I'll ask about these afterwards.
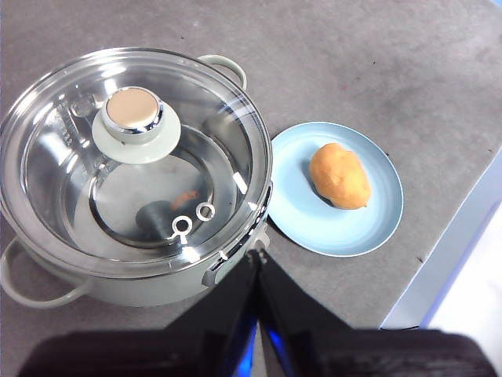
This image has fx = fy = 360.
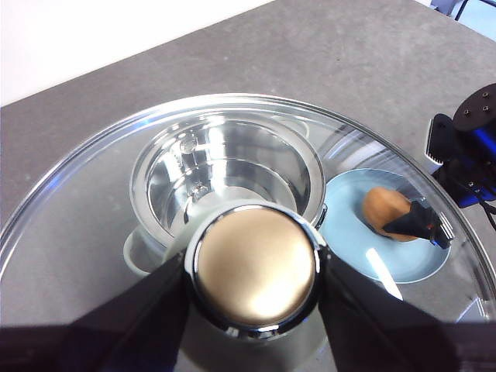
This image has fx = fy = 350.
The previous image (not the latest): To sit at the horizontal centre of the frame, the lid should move right.
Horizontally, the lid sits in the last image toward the left.
